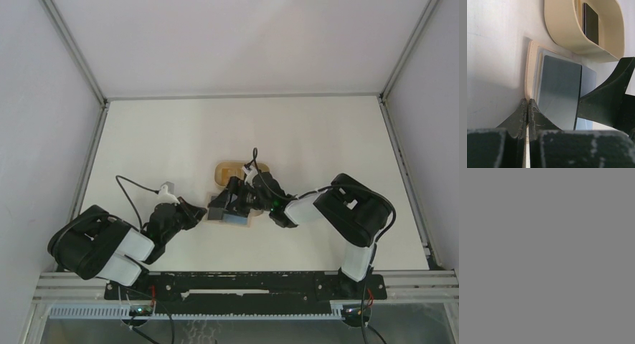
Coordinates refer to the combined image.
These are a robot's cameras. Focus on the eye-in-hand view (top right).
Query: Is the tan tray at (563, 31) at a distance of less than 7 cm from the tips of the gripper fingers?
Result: no
